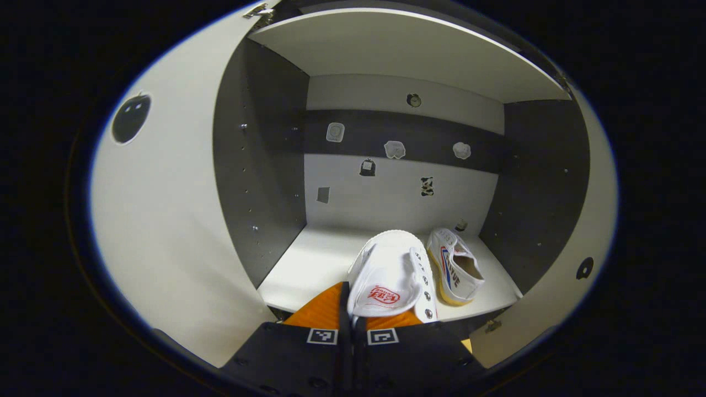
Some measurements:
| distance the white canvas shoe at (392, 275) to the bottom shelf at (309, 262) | 24 cm |
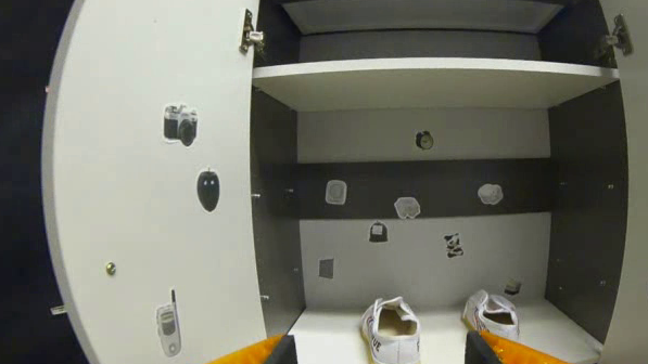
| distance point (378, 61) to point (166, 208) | 30 cm |
